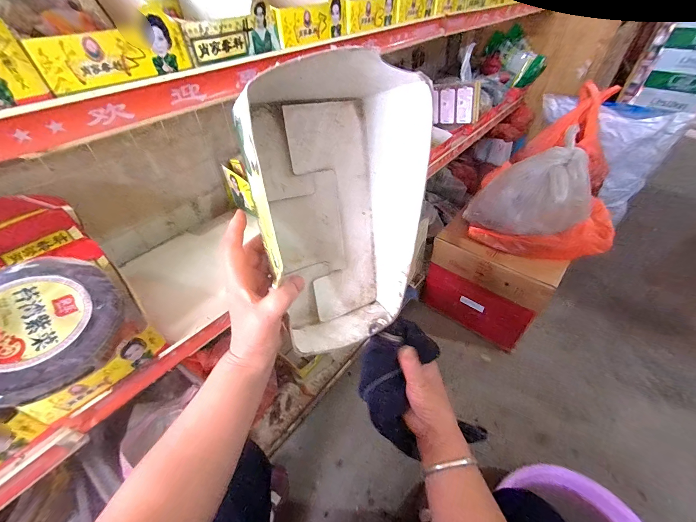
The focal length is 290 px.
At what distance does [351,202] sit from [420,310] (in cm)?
85.2

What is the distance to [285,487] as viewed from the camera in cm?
77.1

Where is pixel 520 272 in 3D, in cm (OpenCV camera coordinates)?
(52.5, 3.4, 89.6)

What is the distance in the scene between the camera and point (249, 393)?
0.284 m

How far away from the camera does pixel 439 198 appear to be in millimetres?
1411

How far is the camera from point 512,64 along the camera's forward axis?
120.6 centimetres

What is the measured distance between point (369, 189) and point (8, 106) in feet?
1.031

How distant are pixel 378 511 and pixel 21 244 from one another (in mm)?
906

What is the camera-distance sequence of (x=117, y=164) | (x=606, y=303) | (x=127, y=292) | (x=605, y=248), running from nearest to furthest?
(x=127, y=292) → (x=117, y=164) → (x=605, y=248) → (x=606, y=303)

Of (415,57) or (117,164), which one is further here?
(415,57)

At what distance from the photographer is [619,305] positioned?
3.469 ft

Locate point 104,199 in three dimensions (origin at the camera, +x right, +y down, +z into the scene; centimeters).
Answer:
(-48.9, -12.3, 59.2)

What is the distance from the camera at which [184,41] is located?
0.307m

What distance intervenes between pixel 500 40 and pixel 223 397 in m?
1.641

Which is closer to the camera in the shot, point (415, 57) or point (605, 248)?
point (605, 248)

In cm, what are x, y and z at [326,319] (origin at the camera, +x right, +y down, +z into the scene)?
(-2.8, 7.4, 37.2)

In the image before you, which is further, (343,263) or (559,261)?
(559,261)

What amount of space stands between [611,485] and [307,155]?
3.475 feet

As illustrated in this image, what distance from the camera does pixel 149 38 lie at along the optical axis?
0.927ft

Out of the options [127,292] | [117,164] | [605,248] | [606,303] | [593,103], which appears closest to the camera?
[127,292]

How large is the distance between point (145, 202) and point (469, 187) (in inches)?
48.46

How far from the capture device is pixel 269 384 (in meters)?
0.820

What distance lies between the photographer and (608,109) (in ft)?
3.291
